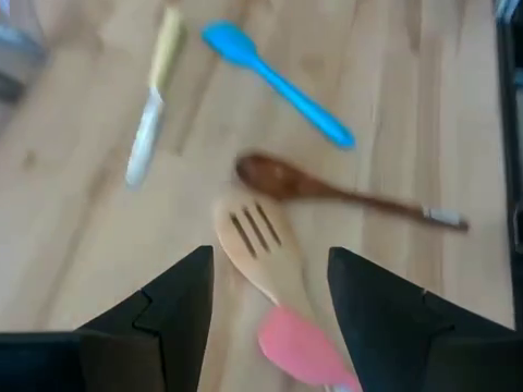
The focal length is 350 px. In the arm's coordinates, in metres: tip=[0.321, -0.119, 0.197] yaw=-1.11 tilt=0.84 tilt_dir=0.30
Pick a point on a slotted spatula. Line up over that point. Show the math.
Slotted spatula: pixel (257, 242)
Going straight down, the gripper lands at: (212, 333)
Offset right in the image ≈ 0.035 m
Offset up in the image ≈ 0.072 m
Image right, in the arm's axes = (cos(yaw), sin(yaw)) = (cos(-1.11), sin(-1.11)) = (0.445, -0.896)
Image up, in the arm's axes = (-sin(yaw), cos(yaw)) = (0.896, 0.445)
Move = offset right × image right + offset up × image up = 0.035 × (0.445, -0.896) + 0.072 × (0.896, 0.445) = (0.080, 0.001) m
Goal = tip + move = (0.321, -0.119) + (0.080, 0.001) = (0.401, -0.118) m
Distance to move = √(0.080² + 0.001²) = 0.080 m
Lined up already (within 0.02 m)? 0.080 ≥ 0.02, so no
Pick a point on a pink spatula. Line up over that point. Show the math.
Pink spatula: pixel (301, 349)
Going straight down, the gripper lands at: (212, 333)
Offset right in the image ≈ 0.063 m
Offset up in the image ≈ -0.012 m
Image right, in the arm's axes = (cos(yaw), sin(yaw)) = (cos(-1.11), sin(-1.11)) = (0.445, -0.896)
Image up, in the arm's axes = (-sin(yaw), cos(yaw)) = (0.896, 0.445)
Move = offset right × image right + offset up × image up = 0.063 × (0.445, -0.896) + (-0.012) × (0.896, 0.445) = (0.017, -0.062) m
Goal = tip + move = (0.321, -0.119) + (0.017, -0.062) = (0.338, -0.181) m
Distance to move = √(0.017² + (-0.062)²) = 0.064 m
Lined up already (within 0.02 m)? 0.064 ≥ 0.02, so no
